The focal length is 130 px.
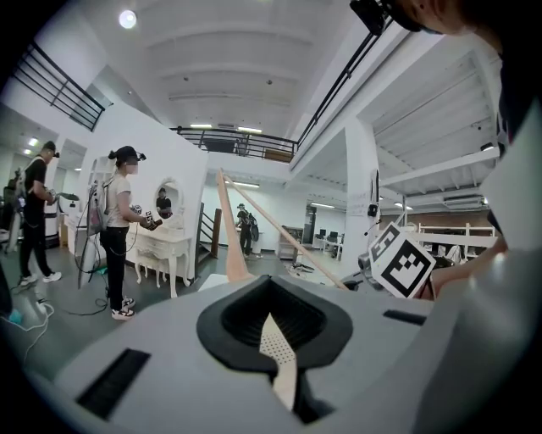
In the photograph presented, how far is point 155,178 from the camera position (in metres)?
1.60

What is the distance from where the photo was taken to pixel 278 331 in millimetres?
361

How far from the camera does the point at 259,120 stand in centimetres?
553.9

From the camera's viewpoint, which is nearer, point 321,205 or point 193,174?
point 193,174

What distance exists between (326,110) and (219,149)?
3363 millimetres

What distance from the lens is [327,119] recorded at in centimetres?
151.8

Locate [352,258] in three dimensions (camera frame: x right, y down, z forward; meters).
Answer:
(0.778, 0.414, 1.047)

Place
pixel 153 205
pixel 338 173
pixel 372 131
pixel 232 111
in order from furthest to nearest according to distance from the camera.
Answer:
pixel 232 111 → pixel 338 173 → pixel 153 205 → pixel 372 131

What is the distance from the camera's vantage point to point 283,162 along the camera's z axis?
3733 millimetres

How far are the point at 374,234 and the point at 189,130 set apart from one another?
5.29 m

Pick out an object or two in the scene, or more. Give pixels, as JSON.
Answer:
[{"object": "hanger", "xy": [229, 230]}]

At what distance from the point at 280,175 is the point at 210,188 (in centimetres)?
270.6

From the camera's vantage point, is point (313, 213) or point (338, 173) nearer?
point (338, 173)

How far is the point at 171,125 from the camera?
4.48 m

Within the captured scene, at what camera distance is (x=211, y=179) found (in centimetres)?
451.1

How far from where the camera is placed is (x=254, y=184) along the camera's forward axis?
4.47 metres

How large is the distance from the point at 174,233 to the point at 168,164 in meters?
1.11

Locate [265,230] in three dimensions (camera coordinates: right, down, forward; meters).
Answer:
(-0.168, 0.599, 4.743)
